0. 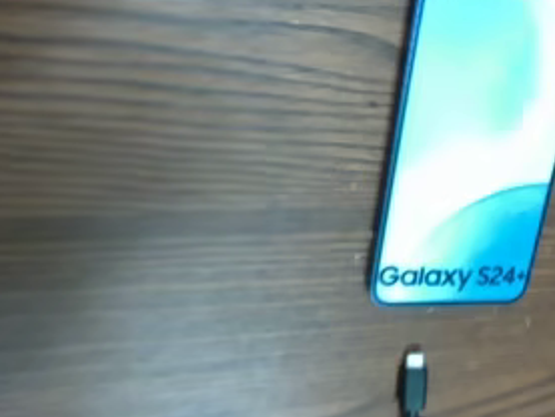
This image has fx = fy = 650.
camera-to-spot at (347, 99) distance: 24.0 cm
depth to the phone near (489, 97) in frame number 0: 24.2 cm
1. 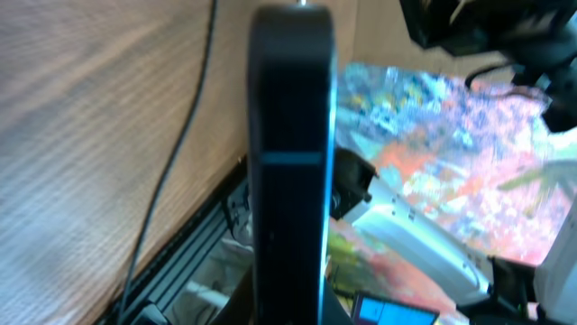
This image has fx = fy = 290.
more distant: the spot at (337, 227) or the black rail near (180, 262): The spot at (337, 227)
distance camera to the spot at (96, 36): 19.9 cm
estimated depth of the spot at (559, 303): 31.5 cm
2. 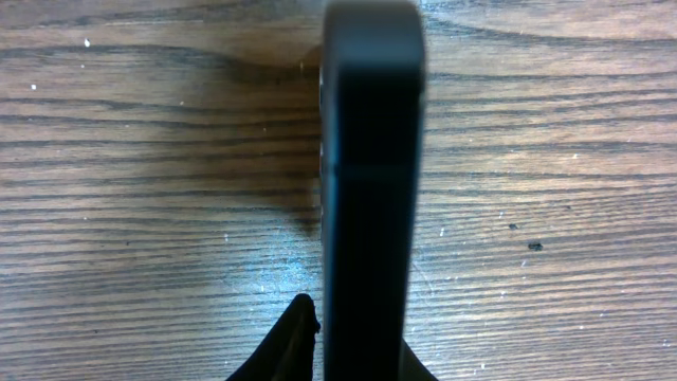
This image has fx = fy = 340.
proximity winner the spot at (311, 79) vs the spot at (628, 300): The spot at (311, 79)
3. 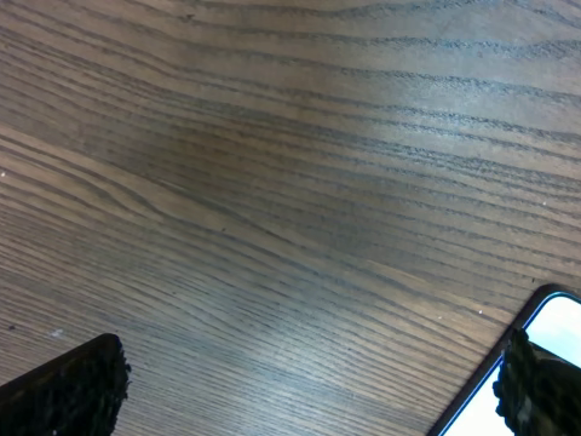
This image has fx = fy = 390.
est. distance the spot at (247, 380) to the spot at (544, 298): 15.2 cm
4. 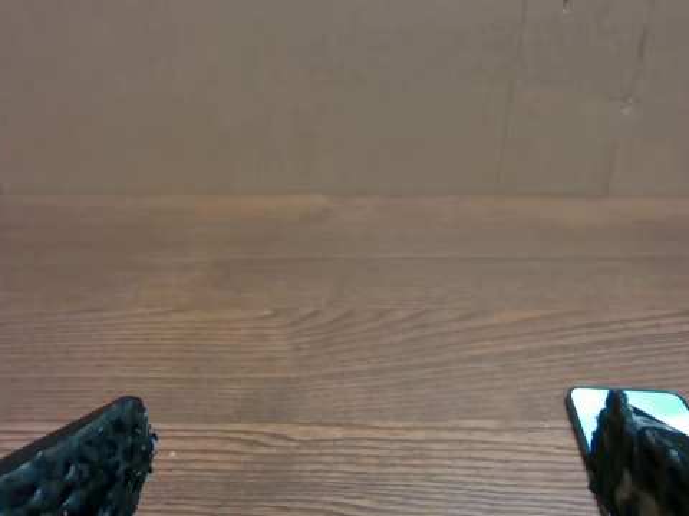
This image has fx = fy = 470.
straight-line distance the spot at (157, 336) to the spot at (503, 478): 27.6 cm
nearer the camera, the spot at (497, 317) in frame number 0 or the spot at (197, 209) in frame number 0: The spot at (197, 209) in frame number 0
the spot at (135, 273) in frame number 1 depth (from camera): 28.3 cm
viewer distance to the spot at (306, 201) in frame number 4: 60.2 cm
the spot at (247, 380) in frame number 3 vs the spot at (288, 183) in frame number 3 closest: The spot at (288, 183) in frame number 3
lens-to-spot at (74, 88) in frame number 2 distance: 9.1 cm
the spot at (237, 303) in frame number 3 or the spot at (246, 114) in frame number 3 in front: The spot at (246, 114) in frame number 3
